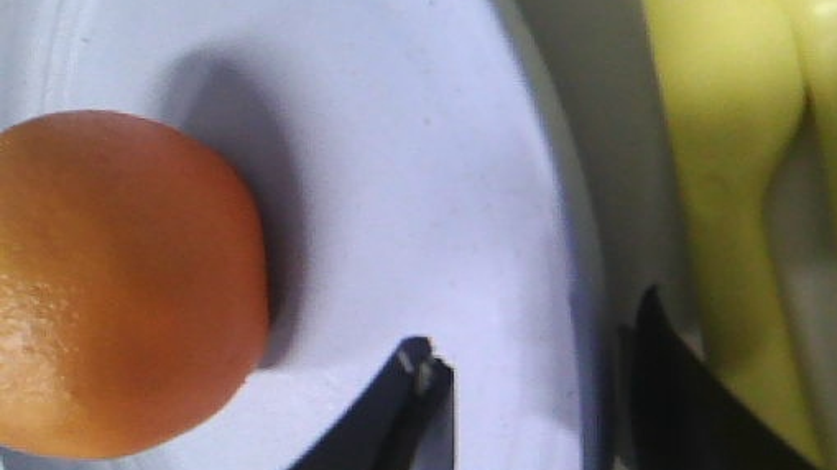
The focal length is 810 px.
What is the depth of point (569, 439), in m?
0.140
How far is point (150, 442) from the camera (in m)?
0.161
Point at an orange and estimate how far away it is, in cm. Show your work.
Pixel: (134, 273)
Edge pixels: (134, 117), (134, 451)
Size in the image = 451 - 117 = 334 px
Physical size ≈ 6.6 cm
Distance from the camera = focal length · physical size / size in the image = 810 · 6.6 / 334 = 16.0 cm
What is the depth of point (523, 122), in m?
0.138
